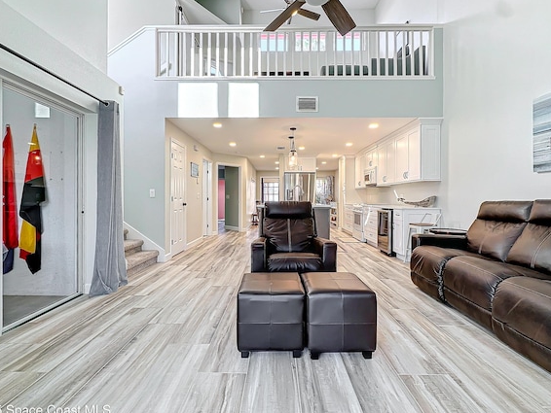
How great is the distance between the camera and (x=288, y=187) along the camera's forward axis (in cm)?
950

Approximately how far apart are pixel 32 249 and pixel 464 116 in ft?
17.9

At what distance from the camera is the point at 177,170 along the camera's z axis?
551cm

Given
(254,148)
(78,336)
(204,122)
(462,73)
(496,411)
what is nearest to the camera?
(496,411)

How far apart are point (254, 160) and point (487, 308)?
8.92m

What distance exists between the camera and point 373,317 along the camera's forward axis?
1.96 m

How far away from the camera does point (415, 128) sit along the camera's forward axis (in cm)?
495

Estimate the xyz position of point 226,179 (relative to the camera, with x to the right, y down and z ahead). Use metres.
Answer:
(-1.67, -0.94, 9.91)

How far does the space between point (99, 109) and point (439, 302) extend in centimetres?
422

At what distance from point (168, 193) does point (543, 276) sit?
4.85 meters

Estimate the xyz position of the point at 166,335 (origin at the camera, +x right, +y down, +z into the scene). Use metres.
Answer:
(-0.84, 1.00, 2.30)

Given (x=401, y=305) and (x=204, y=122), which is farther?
(x=204, y=122)

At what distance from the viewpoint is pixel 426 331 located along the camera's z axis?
239cm

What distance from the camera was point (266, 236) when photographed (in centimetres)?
369

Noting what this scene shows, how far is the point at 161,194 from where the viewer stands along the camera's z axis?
15.9ft

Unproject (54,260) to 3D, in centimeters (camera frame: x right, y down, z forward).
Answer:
(-227, 56, 301)

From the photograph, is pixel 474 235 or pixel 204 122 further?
pixel 204 122

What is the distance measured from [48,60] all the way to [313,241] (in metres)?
3.20

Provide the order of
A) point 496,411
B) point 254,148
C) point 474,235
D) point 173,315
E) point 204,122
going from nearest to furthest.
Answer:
1. point 496,411
2. point 173,315
3. point 474,235
4. point 204,122
5. point 254,148

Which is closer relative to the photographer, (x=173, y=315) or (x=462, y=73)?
(x=173, y=315)

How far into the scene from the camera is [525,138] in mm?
3133

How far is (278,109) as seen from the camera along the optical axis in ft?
15.6

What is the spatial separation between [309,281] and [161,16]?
22.0 ft
